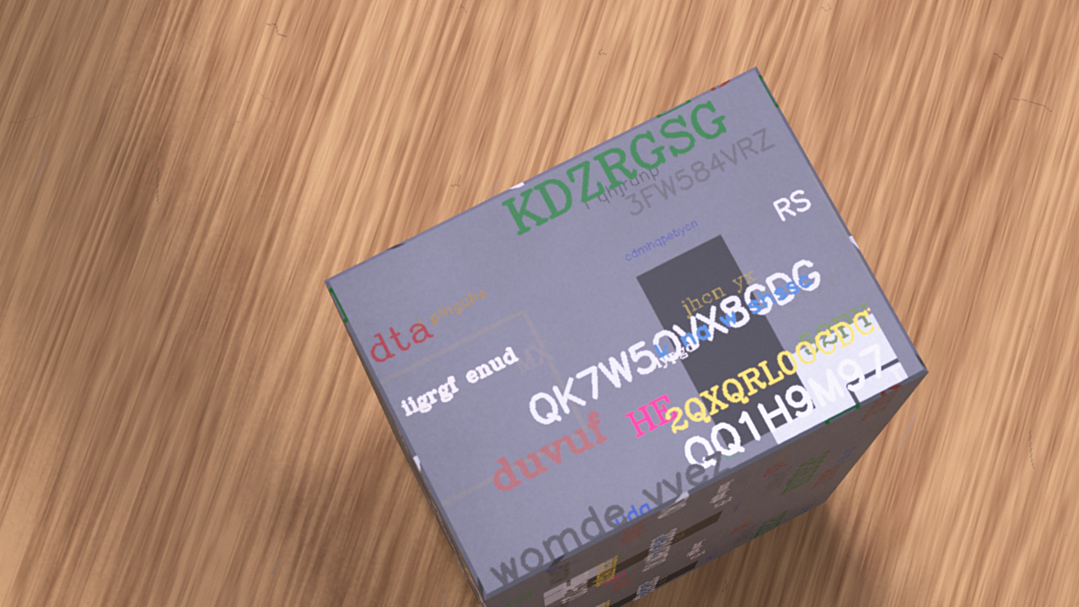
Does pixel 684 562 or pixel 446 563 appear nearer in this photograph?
pixel 684 562

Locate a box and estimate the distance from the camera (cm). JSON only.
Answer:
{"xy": [632, 356], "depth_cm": 40.6}

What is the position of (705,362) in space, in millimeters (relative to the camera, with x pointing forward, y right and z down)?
(406, 30, 11)

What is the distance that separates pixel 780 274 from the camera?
1.343ft

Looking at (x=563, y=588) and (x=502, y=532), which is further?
(x=563, y=588)

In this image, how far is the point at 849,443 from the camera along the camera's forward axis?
458 mm

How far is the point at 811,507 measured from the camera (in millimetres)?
566

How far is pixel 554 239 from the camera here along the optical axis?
0.41 metres

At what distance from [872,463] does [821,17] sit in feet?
0.40

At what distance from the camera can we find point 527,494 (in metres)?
0.40

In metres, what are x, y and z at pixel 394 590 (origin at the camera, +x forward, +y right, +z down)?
(0.568, -0.037, 0.073)

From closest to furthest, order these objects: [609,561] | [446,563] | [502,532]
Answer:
[502,532] → [609,561] → [446,563]

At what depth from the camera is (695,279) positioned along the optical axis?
1.343ft

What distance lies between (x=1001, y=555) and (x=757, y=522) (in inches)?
3.10

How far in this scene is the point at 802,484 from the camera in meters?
0.49

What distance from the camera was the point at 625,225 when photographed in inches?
16.21

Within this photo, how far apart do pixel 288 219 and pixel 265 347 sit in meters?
0.04

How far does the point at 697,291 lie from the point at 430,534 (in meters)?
0.18
